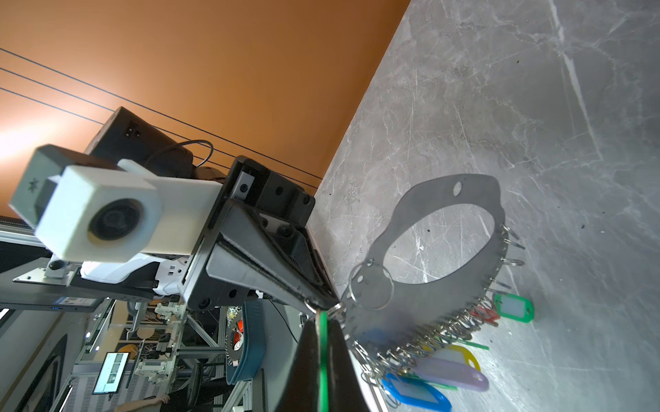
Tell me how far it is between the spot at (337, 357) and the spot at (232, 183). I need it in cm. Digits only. 12.8
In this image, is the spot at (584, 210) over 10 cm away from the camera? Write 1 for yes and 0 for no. 1
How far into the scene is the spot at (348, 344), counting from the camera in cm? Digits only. 11.3
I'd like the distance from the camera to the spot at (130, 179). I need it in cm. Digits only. 10.1
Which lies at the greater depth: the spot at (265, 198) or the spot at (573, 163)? spot at (573, 163)
